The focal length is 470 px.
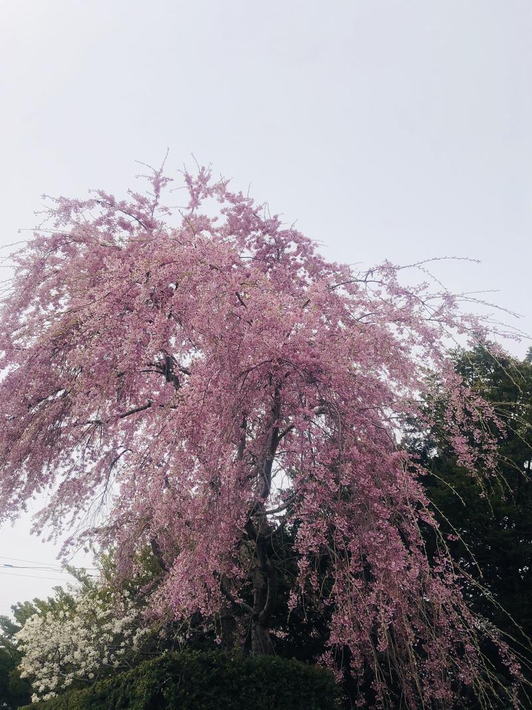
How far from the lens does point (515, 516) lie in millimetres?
11930

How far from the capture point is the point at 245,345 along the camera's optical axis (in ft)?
13.8

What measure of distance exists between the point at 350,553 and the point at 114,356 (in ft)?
11.7

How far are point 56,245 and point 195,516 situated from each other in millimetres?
3673

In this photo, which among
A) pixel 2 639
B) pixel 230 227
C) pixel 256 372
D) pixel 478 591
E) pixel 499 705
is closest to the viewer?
pixel 256 372

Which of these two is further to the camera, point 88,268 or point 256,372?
point 88,268

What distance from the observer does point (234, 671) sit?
5.35 metres

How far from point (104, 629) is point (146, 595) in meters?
1.16

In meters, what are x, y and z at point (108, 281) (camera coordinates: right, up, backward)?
(-1.62, 0.76, -4.81)

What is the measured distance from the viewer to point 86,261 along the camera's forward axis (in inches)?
223

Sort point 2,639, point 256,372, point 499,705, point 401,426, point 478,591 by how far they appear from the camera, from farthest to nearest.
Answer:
point 2,639
point 478,591
point 499,705
point 401,426
point 256,372

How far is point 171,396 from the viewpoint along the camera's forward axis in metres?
5.11

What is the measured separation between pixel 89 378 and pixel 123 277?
1.01m

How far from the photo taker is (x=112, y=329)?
419 centimetres

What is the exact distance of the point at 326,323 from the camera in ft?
17.6

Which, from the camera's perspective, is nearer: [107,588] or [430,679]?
[430,679]

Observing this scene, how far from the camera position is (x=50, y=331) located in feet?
15.1

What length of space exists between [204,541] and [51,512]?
355 cm

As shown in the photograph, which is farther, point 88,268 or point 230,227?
point 230,227

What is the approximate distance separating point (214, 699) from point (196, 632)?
9.95 ft

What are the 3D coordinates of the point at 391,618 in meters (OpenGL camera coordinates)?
(1.33, -2.79, -4.96)

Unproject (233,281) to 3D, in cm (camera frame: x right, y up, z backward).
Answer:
(-29, 65, -416)

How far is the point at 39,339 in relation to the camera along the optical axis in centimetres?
457
